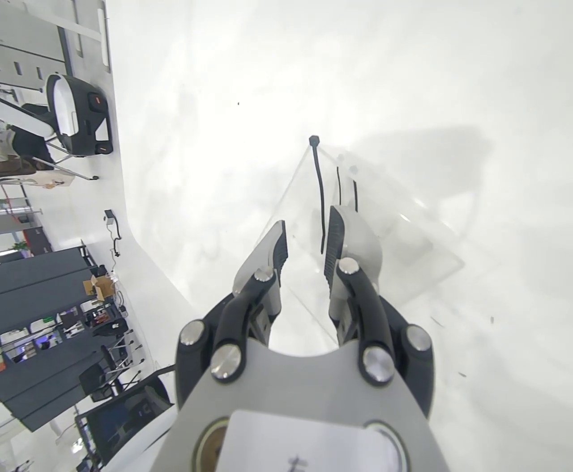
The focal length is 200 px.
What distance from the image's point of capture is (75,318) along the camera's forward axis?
10.837 feet

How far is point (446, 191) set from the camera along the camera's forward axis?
0.367 ft

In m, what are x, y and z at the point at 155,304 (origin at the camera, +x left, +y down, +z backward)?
(1.957, 1.109, -2.633)

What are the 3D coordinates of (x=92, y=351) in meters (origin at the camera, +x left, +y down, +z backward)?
(3.489, 2.162, -3.285)

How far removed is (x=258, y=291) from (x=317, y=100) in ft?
0.437

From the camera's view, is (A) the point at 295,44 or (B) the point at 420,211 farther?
(A) the point at 295,44

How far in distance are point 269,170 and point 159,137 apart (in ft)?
0.672

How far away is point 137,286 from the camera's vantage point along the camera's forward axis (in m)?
2.852

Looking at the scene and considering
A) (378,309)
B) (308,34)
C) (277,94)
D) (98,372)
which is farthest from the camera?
(98,372)

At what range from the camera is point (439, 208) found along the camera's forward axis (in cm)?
11.5

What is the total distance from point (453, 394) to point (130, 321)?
488.9 cm

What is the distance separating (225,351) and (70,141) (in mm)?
2880

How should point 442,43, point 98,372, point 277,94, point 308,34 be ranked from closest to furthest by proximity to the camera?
1. point 442,43
2. point 308,34
3. point 277,94
4. point 98,372

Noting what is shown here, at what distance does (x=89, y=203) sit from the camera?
302.0cm

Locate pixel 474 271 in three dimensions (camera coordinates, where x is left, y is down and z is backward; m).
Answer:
(-0.097, 0.029, -0.113)

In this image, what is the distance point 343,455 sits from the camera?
0.043 metres

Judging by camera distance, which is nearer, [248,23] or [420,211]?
[420,211]

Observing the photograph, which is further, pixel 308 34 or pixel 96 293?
pixel 96 293

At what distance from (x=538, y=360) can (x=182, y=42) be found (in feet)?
1.233

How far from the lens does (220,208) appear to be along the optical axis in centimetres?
23.3

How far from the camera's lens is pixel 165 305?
8.073 feet

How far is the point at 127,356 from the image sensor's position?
143.70 inches

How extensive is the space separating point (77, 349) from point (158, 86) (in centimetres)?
503.1
